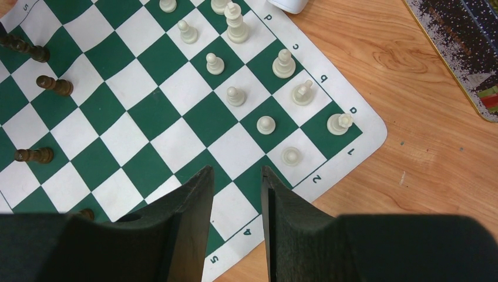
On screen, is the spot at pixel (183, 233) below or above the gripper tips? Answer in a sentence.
The spot at pixel (183, 233) appears below the gripper tips in the camera image.
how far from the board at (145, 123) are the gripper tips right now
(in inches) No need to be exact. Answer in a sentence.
The distance separating the board at (145, 123) from the fingertips is 5 in.
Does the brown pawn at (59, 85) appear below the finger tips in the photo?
No.
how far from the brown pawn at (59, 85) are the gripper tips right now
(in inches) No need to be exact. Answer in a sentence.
The distance separating the brown pawn at (59, 85) from the fingertips is 8 in.
